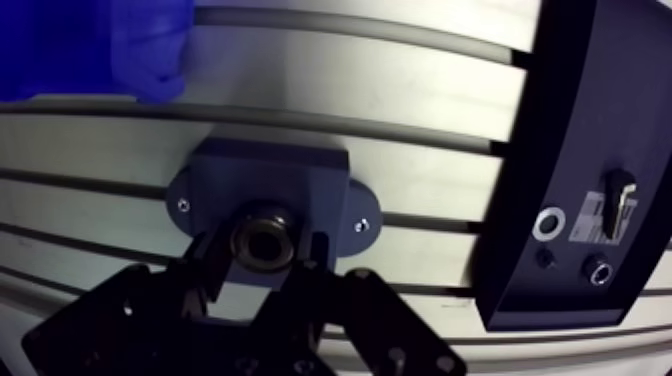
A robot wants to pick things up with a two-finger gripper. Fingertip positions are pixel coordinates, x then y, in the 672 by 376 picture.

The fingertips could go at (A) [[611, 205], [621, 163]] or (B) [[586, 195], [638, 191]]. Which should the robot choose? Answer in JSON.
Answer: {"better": "B", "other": "finger_hits_object"}

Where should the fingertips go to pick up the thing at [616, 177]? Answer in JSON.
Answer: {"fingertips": [[593, 208], [632, 201]]}

